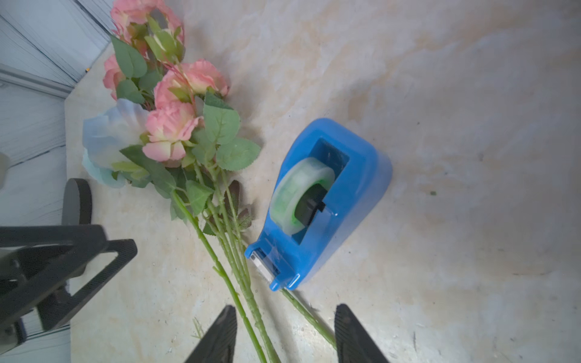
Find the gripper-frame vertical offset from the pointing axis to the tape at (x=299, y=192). 0.033 m up.
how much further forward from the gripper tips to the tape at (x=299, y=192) 0.041 m forward.
